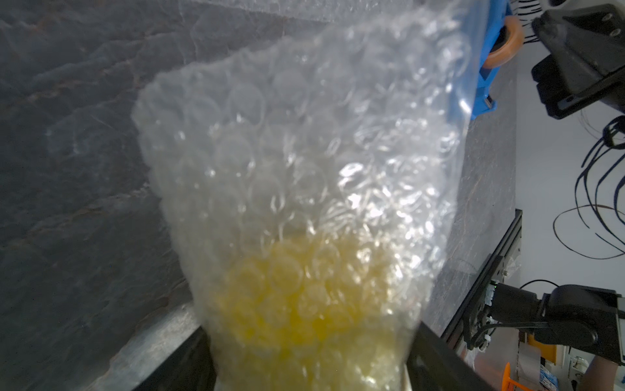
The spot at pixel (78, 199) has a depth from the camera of 83 mm.
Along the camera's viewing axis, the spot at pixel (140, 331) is 97 mm out.
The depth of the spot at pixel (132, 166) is 92 mm.
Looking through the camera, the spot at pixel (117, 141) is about 88 mm away.
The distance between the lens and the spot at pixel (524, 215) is 563 mm.
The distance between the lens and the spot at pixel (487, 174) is 383 mm.
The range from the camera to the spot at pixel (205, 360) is 78 mm.
